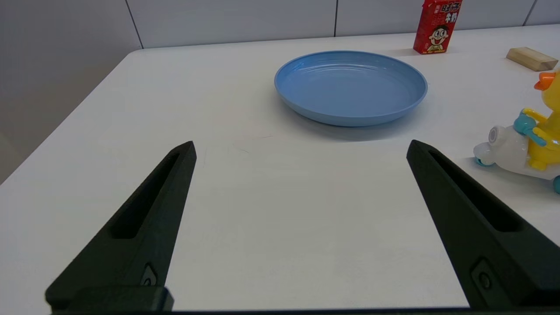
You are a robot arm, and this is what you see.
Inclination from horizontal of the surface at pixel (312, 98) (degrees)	1
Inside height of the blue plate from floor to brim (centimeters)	2.1
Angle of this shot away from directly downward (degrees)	50
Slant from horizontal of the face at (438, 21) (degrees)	90
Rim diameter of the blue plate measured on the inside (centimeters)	18.9
